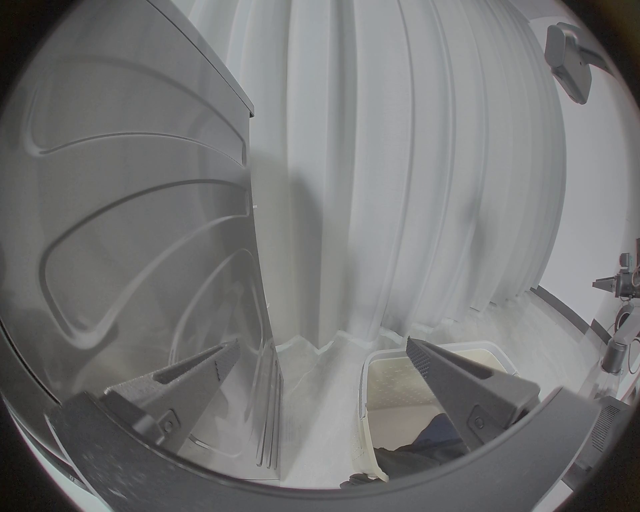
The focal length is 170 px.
What's the depth of pixel (452, 303) in this frame?
a: 790 millimetres
b: 470 millimetres
c: 280 millimetres
d: 167 millimetres

a

whether the basket at (394, 374) is farther from the viewer than pixel (425, 225)
a: No
b: Yes

a

For this image, determine the depth of pixel (231, 209).
a: 219 millimetres
b: 423 millimetres

a

Is pixel (416, 110) or is pixel (207, 318) the farther one from the camera?
a: pixel (416, 110)
b: pixel (207, 318)

a

For this photo, is pixel (466, 304) or pixel (349, 183) closer to the camera?
a: pixel (466, 304)
b: pixel (349, 183)

b

For the log: distance between pixel (425, 225) and the basket at (394, 374)?
a: 806 millimetres
b: 490 millimetres

b

